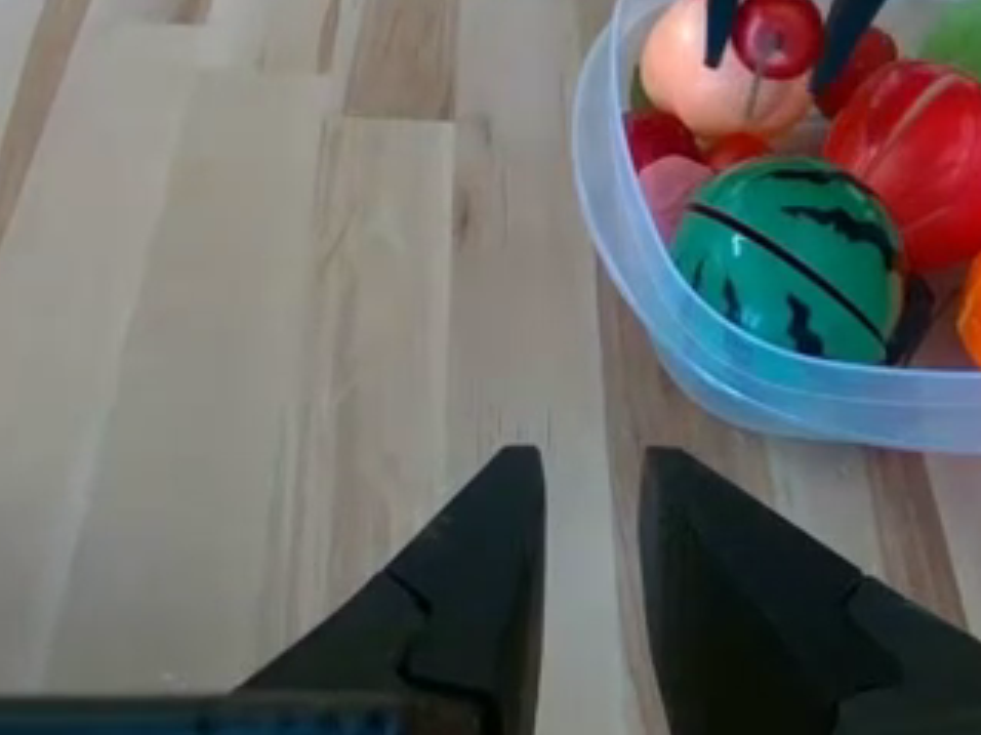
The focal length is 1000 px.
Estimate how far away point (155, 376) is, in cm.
27.3
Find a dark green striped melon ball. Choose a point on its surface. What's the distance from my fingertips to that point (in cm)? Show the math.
Where the fingertips would meet: at (610, 499), depth ≈ 11.0 cm
Dark green striped melon ball: at (788, 241), depth ≈ 24.0 cm
Ahead = object depth - fingertip depth = 24.0 - 11.0 = 13.0 cm
Right of the fingertips ≈ 5.5 cm
Down from the fingertips ≈ -3.9 cm
Straight-line distance = sqrt(ahead^2 + right^2 + down^2) = sqrt(13.0^2 + 5.5^2 + (-3.9)^2) = 14.6 cm
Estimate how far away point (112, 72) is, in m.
0.338
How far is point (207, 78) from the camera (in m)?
0.339
